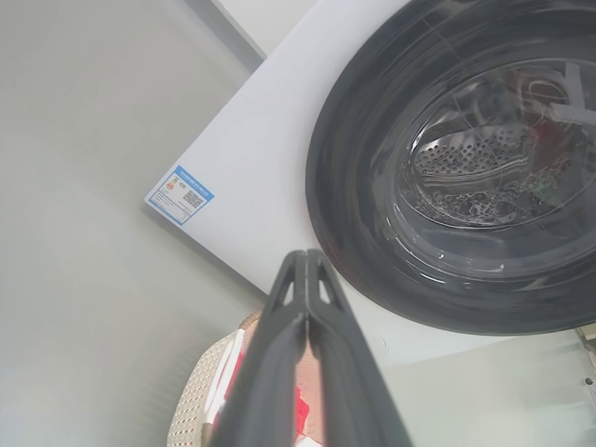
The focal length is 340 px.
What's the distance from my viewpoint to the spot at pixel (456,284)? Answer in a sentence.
The camera is separated from the spot at pixel (456,284) by 46.2 cm.

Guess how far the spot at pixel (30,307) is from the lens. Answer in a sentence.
The spot at pixel (30,307) lies at roughly 42.4 cm from the camera.

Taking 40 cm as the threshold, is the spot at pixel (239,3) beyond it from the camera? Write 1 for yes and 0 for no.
1

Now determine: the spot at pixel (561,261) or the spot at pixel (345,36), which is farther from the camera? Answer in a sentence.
Of the spot at pixel (561,261) and the spot at pixel (345,36), the one with the larger depth is the spot at pixel (561,261).

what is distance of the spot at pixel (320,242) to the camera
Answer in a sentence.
The depth of the spot at pixel (320,242) is 48.1 cm.

